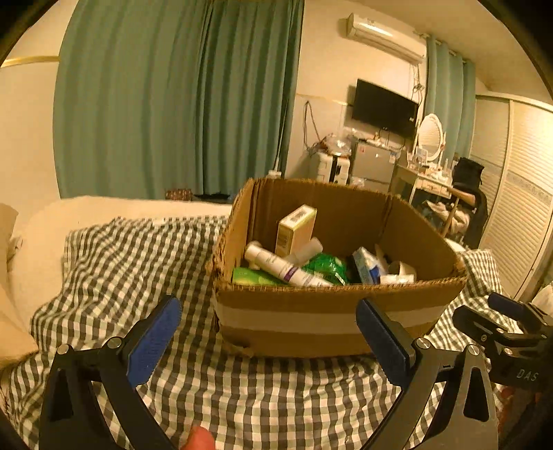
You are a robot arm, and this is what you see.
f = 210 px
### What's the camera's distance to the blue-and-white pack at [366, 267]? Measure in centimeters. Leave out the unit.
25.6

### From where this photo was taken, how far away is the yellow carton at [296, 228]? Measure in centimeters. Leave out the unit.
28.0

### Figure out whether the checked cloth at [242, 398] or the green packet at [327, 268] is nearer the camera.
checked cloth

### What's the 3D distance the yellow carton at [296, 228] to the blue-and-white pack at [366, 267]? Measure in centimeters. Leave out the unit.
10.8

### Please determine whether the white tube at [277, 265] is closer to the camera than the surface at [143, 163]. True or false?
True.

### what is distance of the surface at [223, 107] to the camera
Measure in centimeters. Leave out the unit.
176.4

